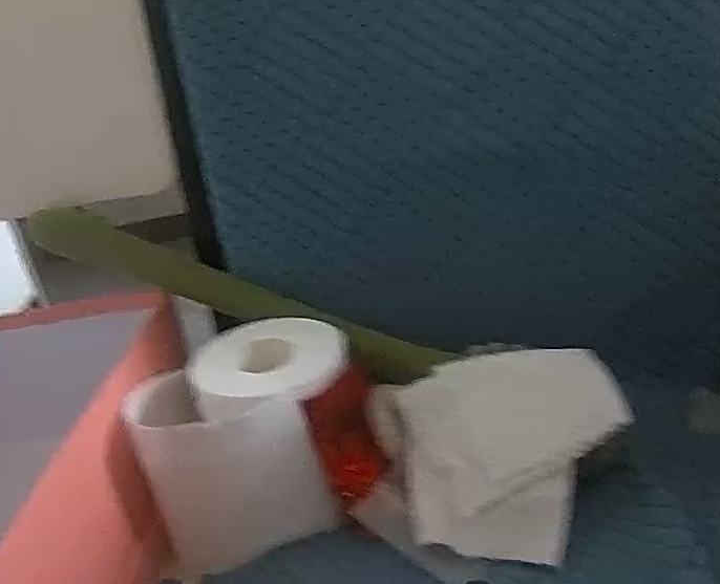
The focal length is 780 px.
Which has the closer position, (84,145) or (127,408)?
(127,408)

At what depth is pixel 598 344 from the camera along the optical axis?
0.52 m

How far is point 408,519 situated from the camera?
42.1cm

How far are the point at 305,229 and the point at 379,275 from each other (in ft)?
0.19

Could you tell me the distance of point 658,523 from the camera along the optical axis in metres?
0.40

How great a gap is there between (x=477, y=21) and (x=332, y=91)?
100 millimetres

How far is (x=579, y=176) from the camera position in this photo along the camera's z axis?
48.0 centimetres

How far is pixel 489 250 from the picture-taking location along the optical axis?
1.659 ft

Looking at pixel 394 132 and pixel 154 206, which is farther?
pixel 154 206

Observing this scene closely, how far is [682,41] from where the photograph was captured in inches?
17.15

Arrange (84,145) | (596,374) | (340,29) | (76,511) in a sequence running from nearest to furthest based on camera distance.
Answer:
1. (76,511)
2. (596,374)
3. (340,29)
4. (84,145)

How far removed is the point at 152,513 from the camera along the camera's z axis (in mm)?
437

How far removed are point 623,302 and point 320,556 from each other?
10.25 inches

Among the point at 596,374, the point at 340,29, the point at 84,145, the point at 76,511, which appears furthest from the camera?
the point at 84,145

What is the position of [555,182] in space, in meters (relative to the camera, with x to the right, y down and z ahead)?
(0.125, -0.072, 0.484)

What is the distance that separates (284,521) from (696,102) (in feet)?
1.18

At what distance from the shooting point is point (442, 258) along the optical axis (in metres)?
0.51

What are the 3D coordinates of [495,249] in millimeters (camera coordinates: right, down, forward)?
(89, -29, 505)

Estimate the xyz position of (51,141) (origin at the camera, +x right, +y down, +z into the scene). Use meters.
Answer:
(-0.224, -0.118, 0.537)

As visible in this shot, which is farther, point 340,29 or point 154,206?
point 154,206

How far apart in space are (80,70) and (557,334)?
380 millimetres

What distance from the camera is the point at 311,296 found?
1.719 ft

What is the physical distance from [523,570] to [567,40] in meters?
0.32
